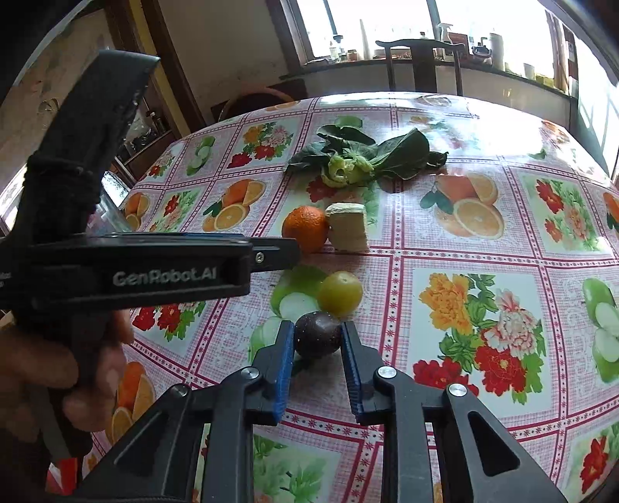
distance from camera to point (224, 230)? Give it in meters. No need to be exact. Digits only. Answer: 0.23
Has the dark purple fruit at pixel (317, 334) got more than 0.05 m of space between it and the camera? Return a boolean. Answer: true
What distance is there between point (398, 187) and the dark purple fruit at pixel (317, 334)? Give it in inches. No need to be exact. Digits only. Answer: 6
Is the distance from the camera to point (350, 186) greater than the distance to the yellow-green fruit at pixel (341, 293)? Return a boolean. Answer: true
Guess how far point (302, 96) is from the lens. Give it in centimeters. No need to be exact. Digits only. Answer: 125
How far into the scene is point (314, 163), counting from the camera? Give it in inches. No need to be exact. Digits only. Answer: 9
